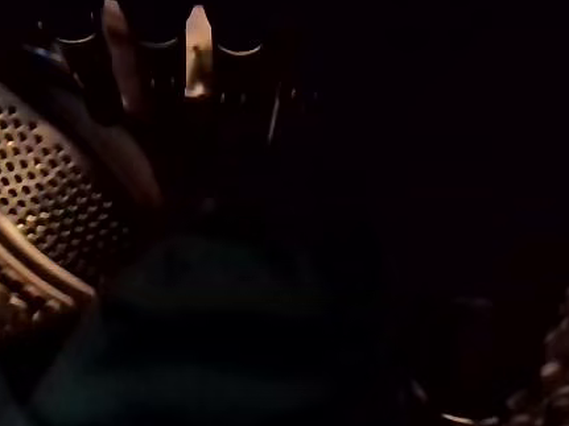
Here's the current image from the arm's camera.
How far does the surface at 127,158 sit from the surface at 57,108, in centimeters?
About 1.9 centimeters, straight-line.
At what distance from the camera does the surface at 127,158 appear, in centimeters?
Roughly 8.7 centimeters.
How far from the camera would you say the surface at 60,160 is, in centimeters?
Somewhere near 8.8 centimeters.
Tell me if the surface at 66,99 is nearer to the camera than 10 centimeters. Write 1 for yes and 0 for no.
1
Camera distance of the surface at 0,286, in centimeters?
That's 7.5 centimeters.
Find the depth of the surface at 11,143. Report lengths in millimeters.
Estimated at 86 millimeters.
